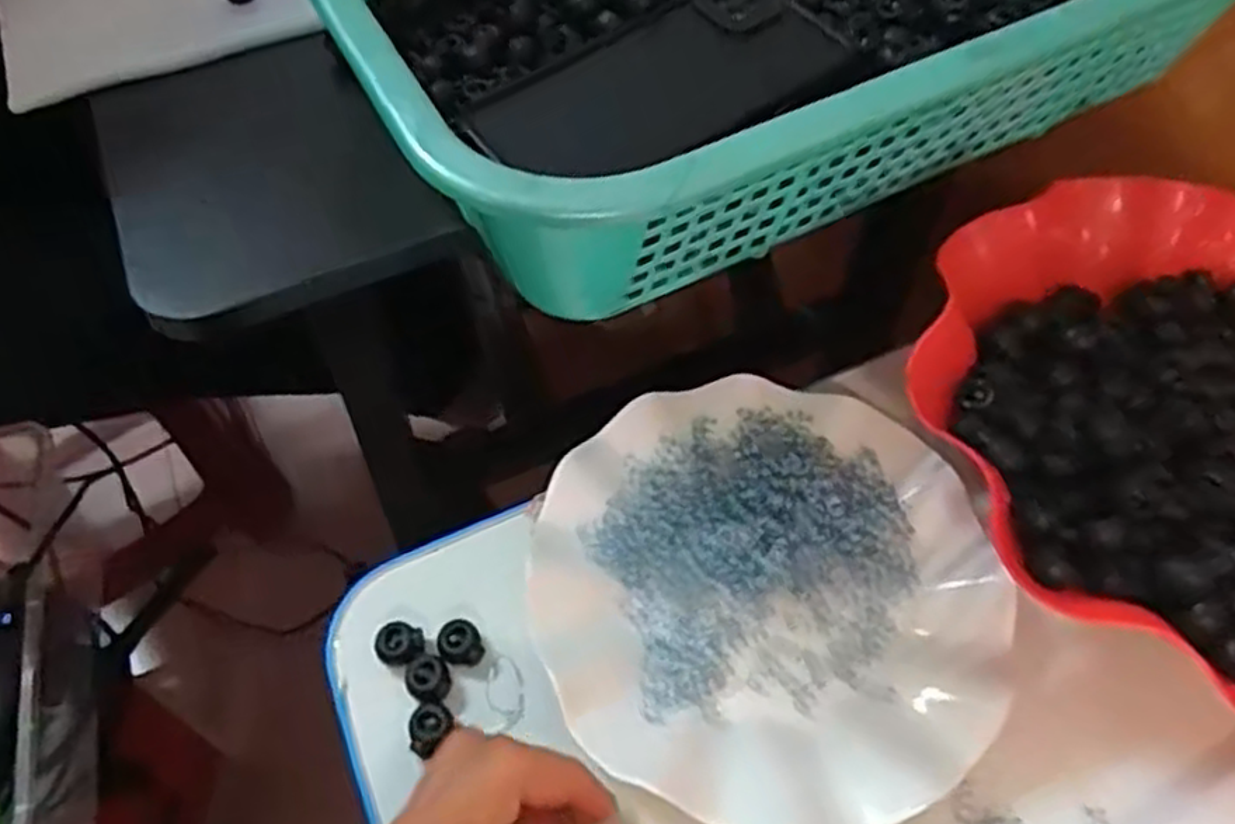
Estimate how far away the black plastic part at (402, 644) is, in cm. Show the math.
Endpoints: (373, 644), (425, 643)
Real size ≈ 2.1 cm
Apparent size = sqrt((425 - 373)^2 + (644 - 643)^2) = 52 px
Focal length ≈ 920 px
Distance from the camera = focal length * real size / apparent size = 920 * 2.1 / 52 = 37.2 cm
